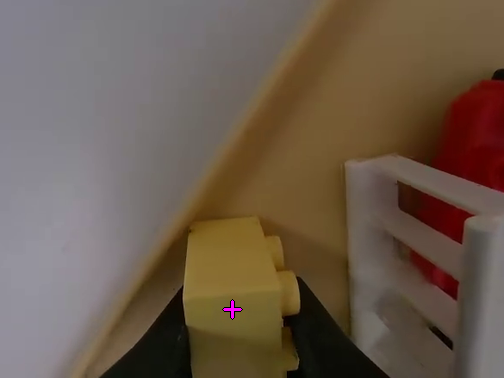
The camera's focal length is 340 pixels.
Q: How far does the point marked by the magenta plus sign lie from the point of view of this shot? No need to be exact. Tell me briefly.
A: Roughly 6 centimeters.
